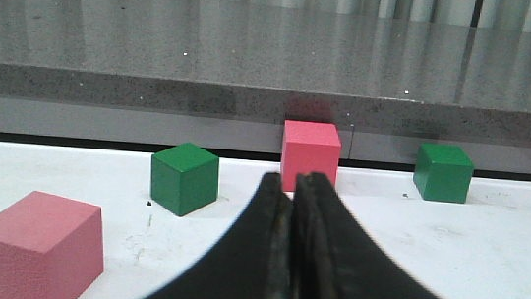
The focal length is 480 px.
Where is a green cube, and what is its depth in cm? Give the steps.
Pixel: (184, 170)
Edge pixels: (183, 215), (186, 143)
Size in the image = √((186 − 183)² + (215 − 143)²) = 72 px
Real size ≈ 7.3 cm
Depth = focal length × real size / size in the image = 480 × 7.3 / 72 = 48.7 cm
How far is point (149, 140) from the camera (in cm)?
57.8
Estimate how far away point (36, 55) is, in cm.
57.0
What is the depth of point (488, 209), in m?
0.54
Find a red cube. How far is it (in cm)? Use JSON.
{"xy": [44, 257], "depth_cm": 30.7}
